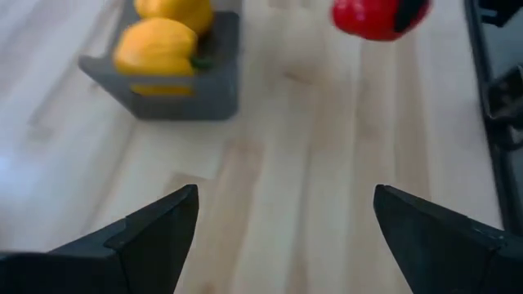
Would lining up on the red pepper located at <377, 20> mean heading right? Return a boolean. true
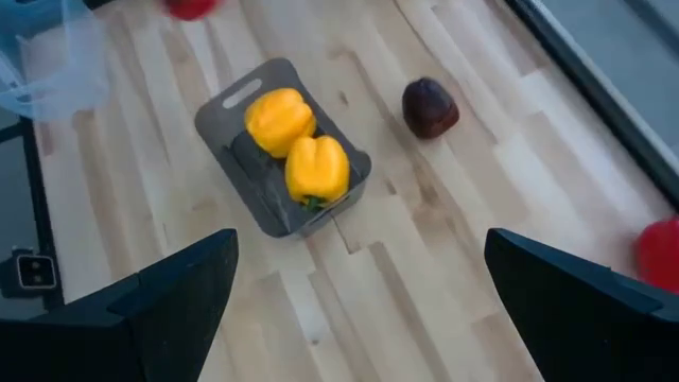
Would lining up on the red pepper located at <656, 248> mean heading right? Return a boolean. true
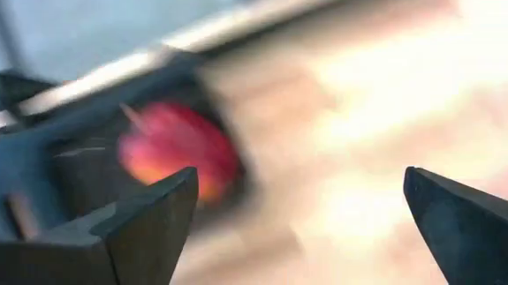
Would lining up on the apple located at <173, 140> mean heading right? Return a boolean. false
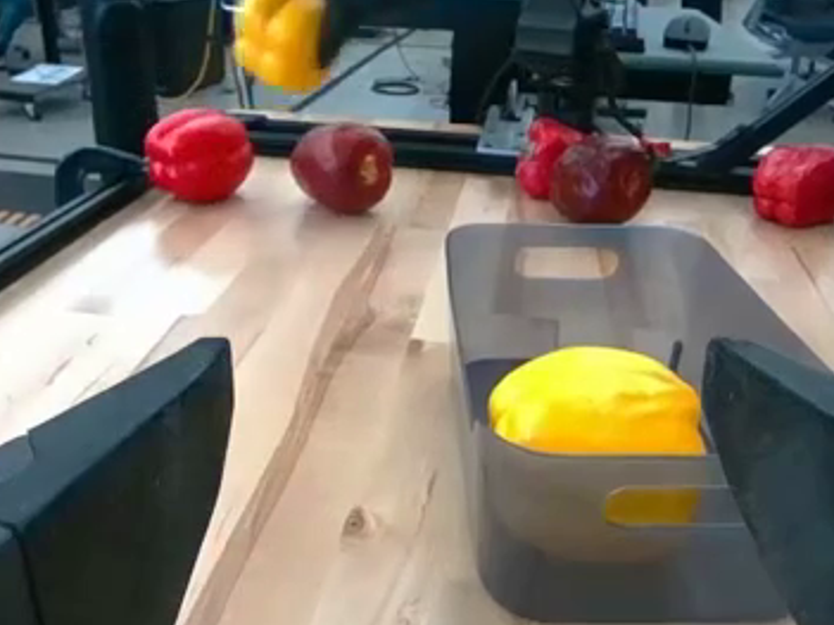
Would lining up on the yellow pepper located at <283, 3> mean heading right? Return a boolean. false
